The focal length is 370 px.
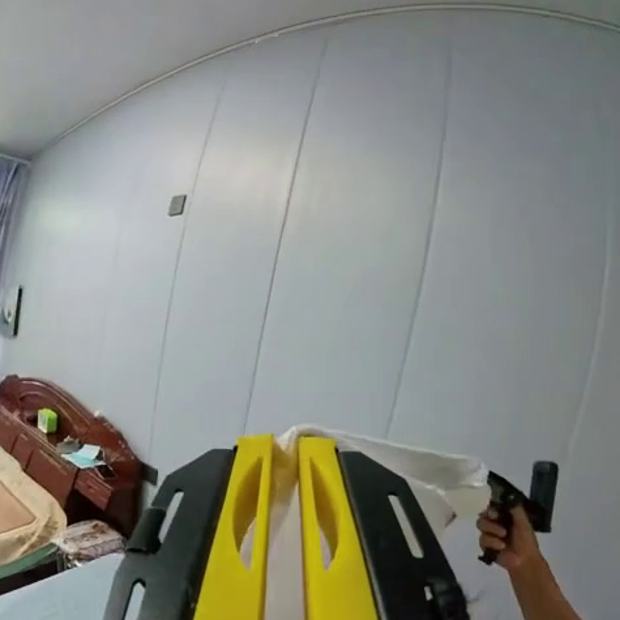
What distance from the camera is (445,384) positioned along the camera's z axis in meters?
1.236

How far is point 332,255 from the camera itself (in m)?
1.530

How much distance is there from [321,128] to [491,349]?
3.935 feet

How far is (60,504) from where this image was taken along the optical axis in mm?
1742

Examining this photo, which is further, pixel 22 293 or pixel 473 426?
pixel 22 293

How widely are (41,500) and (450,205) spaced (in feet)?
9.122

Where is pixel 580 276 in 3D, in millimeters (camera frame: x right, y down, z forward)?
(908, -189, 1102)

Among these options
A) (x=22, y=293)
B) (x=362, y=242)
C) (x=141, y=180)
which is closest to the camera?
(x=362, y=242)

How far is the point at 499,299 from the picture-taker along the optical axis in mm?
1213

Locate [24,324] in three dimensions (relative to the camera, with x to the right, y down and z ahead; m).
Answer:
(-2.696, -0.084, 2.933)

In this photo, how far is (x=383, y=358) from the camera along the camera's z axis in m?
1.354

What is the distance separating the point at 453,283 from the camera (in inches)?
50.93

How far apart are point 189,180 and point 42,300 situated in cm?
187.7

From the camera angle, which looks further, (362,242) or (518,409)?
(362,242)

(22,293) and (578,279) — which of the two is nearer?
(578,279)

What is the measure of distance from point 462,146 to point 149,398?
1947 mm

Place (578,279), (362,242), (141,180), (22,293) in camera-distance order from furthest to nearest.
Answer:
(22,293)
(141,180)
(362,242)
(578,279)

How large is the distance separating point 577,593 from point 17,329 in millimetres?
4550

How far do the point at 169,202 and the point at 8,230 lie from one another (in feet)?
9.706

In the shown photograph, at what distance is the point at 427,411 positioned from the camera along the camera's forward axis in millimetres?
1241

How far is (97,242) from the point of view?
2.397 metres

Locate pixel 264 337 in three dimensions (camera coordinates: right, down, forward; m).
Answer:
(-0.198, 0.115, 1.608)

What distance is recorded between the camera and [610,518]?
0.870 metres
